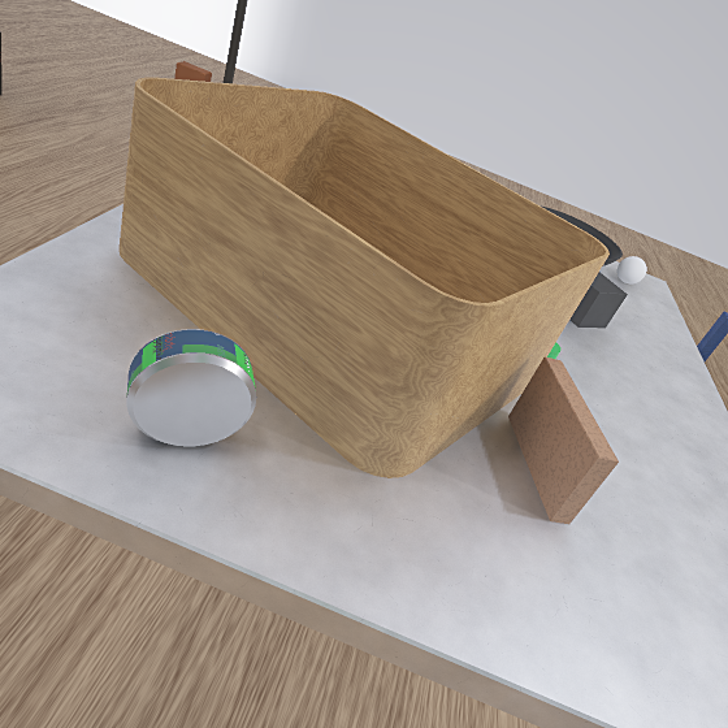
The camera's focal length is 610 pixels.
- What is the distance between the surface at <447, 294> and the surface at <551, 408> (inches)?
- around 7.8 inches
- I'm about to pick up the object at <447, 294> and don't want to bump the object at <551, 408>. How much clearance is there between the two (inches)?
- around 0.4 inches
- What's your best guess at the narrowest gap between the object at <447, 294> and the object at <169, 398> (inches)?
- around 1.9 inches
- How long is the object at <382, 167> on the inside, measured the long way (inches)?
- around 15.1 inches
